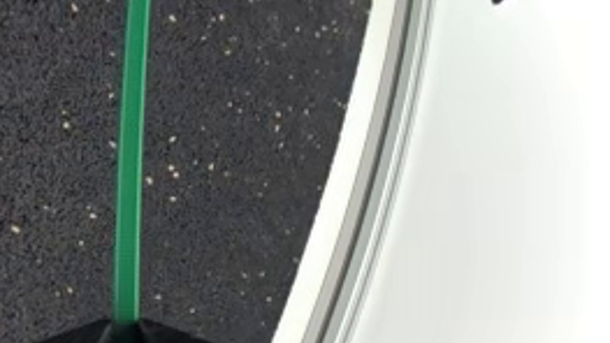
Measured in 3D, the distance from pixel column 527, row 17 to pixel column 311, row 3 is 32.2 cm.
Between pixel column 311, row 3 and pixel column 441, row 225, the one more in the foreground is pixel column 311, row 3.
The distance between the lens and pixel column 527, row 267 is 51.4 cm.
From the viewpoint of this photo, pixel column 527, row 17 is 61.2 cm away.
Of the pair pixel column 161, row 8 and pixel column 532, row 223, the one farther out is pixel column 532, row 223.
